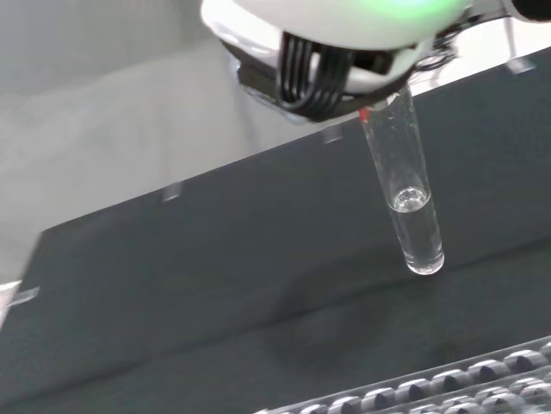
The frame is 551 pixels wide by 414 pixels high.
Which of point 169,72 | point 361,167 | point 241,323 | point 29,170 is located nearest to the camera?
point 241,323

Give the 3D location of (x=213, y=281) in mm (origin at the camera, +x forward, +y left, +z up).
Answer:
(611, 74, -86)

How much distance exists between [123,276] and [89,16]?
746 mm

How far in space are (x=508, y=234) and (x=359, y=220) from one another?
15.7 centimetres

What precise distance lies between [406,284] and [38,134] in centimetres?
121.4

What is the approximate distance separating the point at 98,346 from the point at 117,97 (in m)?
0.858

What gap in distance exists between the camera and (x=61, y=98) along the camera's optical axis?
1328mm

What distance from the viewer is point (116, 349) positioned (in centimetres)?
58.6

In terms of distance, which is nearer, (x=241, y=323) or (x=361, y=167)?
(x=241, y=323)

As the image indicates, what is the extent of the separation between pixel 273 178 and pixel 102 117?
79.5 centimetres

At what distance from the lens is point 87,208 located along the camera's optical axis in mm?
1604

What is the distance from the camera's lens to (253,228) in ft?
2.163

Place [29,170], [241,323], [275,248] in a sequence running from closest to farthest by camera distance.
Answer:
[241,323] → [275,248] → [29,170]

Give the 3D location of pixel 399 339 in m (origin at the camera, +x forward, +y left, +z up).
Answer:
(0.467, -0.108, -0.116)

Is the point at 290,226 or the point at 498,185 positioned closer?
the point at 498,185

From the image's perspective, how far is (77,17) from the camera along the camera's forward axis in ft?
3.864

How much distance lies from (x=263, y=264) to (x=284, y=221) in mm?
71

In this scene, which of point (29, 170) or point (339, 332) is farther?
point (29, 170)

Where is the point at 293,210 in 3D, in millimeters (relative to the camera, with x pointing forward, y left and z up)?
(659, -19, -3)

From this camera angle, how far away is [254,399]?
474 mm

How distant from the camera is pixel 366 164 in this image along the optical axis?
2.221 feet

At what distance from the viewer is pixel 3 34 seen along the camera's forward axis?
120.4 cm

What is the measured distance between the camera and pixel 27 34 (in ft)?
3.955
